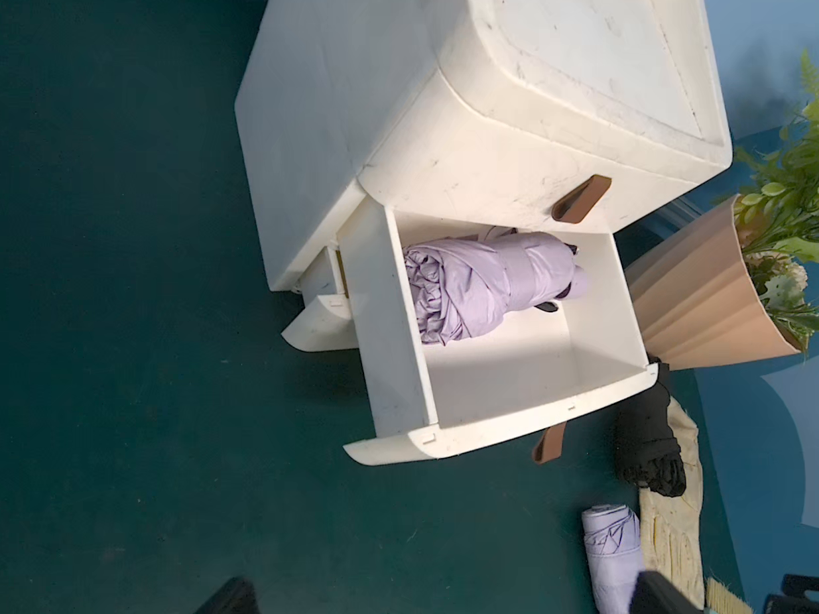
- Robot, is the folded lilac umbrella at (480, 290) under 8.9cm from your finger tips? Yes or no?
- no
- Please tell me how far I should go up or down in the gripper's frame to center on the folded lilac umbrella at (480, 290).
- down 2.4cm
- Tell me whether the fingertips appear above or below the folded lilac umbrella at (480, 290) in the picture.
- below
